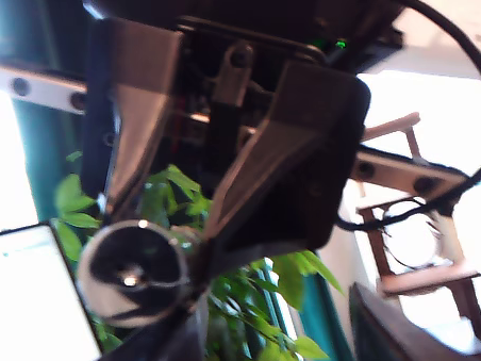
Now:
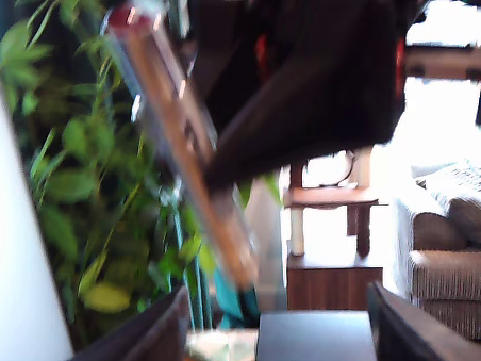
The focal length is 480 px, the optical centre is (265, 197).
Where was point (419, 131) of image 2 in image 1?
out of view
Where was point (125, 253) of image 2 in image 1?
out of view
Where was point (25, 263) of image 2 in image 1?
out of view
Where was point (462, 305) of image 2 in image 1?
out of view
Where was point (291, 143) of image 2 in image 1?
moved
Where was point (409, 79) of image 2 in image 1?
moved
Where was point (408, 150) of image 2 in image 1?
out of view
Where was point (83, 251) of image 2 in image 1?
out of view
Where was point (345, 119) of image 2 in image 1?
moved
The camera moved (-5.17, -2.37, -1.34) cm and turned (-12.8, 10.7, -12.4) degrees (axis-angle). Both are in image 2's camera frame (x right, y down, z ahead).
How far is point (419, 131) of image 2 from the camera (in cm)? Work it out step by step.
Same point in image 1: out of view, so can't triangulate
Depth ≈ 293.0 cm
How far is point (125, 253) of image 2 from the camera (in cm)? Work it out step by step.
Same point in image 1: out of view, so can't triangulate
Depth ≈ 63.5 cm
